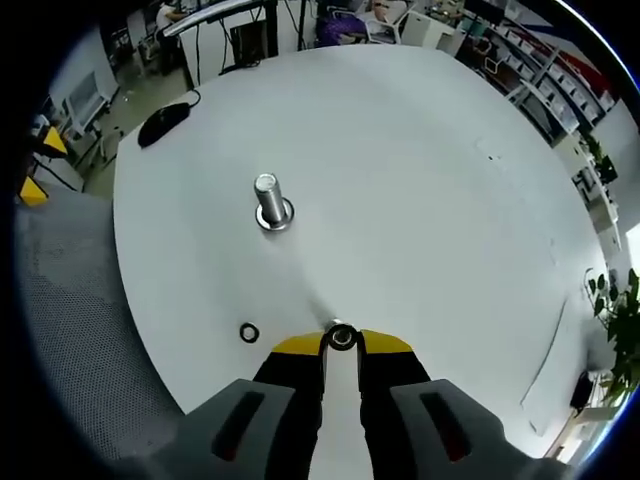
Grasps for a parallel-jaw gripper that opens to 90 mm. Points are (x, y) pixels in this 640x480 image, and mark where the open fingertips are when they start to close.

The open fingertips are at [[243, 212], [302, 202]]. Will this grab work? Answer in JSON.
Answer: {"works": true}

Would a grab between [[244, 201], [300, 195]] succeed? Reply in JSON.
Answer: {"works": true}

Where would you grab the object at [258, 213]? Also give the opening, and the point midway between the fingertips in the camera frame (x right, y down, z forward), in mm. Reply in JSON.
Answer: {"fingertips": [[248, 209], [293, 193]], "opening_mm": 41, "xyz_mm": [-53, -34, 176]}

